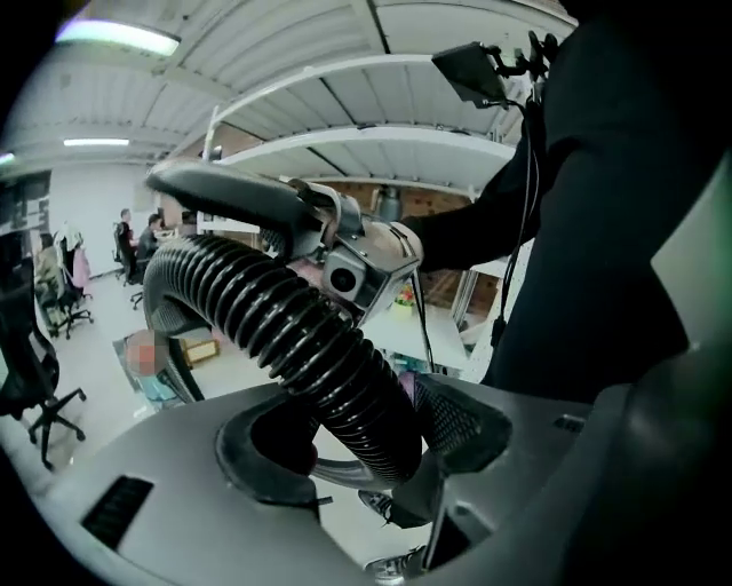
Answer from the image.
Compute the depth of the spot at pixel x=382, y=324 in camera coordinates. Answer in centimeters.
96.6
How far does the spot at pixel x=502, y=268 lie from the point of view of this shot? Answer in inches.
22.1
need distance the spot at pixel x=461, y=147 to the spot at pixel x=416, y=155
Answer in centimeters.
23.9
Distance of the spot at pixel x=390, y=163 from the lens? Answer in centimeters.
84.6
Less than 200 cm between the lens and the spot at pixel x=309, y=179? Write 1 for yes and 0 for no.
1
